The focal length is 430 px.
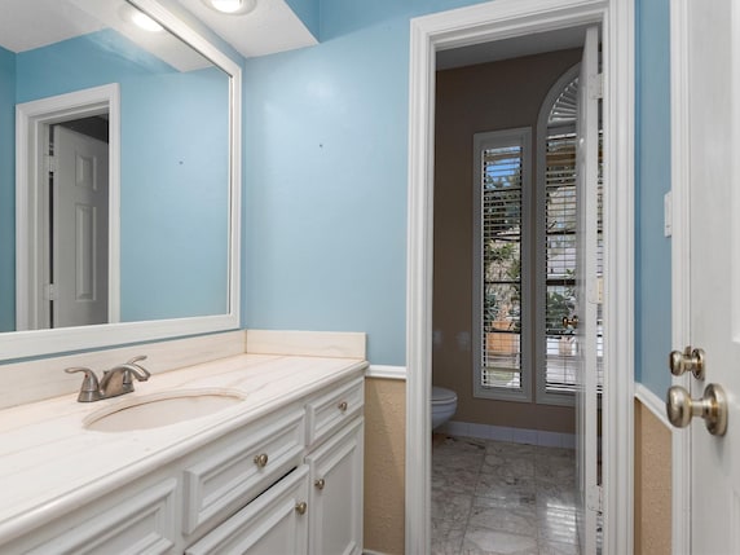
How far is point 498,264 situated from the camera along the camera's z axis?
3149 mm

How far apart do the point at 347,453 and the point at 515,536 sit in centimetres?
97

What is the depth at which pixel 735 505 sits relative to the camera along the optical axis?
57 cm

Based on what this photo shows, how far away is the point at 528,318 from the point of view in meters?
3.04

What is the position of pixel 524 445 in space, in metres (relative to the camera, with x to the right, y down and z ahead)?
(1.08, 1.17, 2.98)

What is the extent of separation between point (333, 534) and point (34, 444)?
3.25ft

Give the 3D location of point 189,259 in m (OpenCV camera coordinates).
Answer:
(-0.71, -0.07, 1.69)

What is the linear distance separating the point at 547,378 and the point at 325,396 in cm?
217

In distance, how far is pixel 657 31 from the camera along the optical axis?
3.87ft

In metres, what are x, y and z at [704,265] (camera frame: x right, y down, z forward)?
(0.55, -0.02, 0.70)

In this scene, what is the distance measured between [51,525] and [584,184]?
6.02 feet

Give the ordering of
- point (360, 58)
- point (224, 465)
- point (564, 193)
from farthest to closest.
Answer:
point (564, 193) > point (360, 58) > point (224, 465)

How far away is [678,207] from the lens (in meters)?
0.87

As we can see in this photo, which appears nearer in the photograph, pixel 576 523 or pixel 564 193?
pixel 576 523

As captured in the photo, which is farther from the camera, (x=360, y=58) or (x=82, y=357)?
(x=360, y=58)

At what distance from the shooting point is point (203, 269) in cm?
175

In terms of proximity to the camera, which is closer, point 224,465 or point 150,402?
point 224,465

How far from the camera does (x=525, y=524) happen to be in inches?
78.9

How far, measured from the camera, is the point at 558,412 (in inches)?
117

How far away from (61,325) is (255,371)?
574 mm

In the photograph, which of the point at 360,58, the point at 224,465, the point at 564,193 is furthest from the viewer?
the point at 564,193

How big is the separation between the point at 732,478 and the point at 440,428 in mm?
2809

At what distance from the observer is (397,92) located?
1706mm
